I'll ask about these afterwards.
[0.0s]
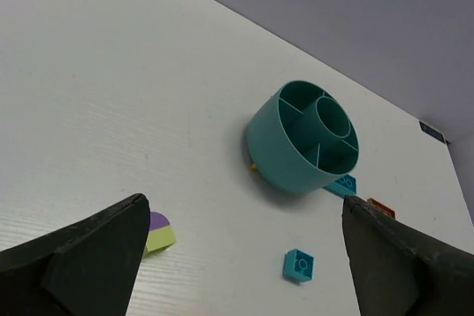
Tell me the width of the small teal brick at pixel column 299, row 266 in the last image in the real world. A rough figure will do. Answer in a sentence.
I'd say 0.04 m.

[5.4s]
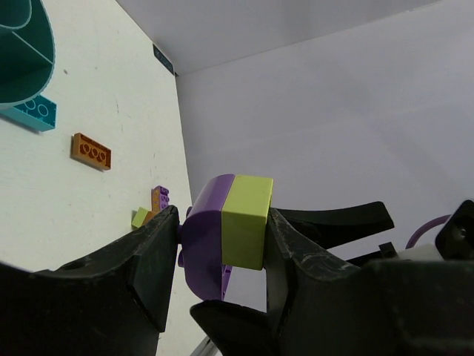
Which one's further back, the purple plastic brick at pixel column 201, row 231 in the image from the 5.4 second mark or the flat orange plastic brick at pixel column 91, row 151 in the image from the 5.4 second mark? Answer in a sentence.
That's the flat orange plastic brick.

